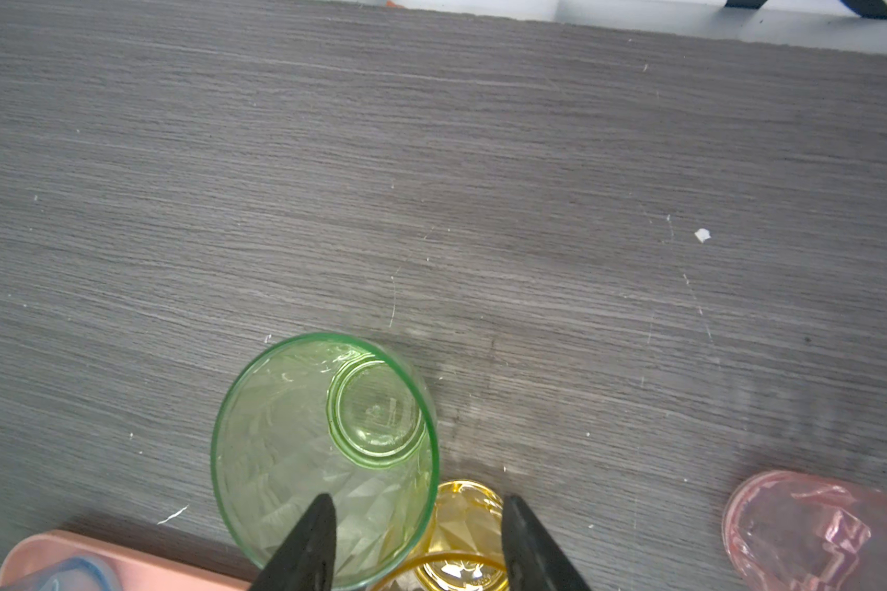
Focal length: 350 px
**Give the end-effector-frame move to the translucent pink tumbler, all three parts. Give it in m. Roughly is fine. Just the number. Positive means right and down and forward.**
[0.15, 0.04, 0.02]

